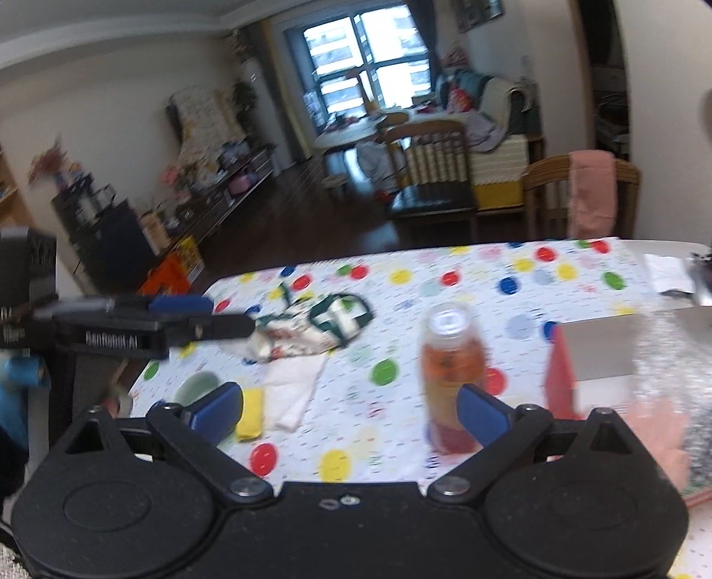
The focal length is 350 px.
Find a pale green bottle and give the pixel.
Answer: Pale green bottle not visible
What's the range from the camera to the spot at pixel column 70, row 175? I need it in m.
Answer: About 1.82 metres
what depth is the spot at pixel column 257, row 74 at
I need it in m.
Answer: About 4.03 metres
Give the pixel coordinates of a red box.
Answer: column 561, row 380
